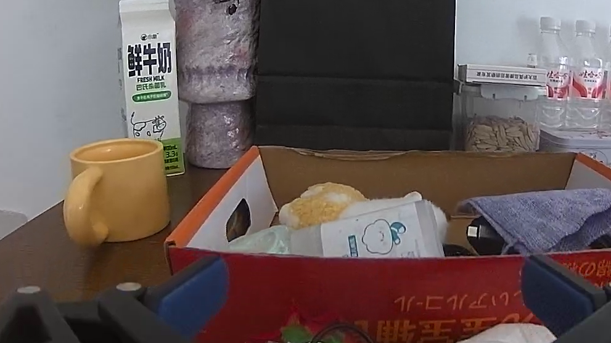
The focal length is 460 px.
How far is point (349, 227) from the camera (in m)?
0.254
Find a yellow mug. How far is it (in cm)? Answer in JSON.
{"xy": [119, 194], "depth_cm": 35.5}
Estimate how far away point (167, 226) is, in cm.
40.9
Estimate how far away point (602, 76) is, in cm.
64.7
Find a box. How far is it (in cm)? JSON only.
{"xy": [417, 308], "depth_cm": 22.3}
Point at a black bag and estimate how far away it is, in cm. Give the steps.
Position in the image: (359, 7)
Edge pixels: (261, 5), (454, 14)
Apparent size = sqrt((454 - 261)**2 + (14 - 5)**2) = 193 px
Real size ~ 24.8 cm
Depth = focal length * real size / apparent size = 460 * 24.8 / 193 = 59.1 cm
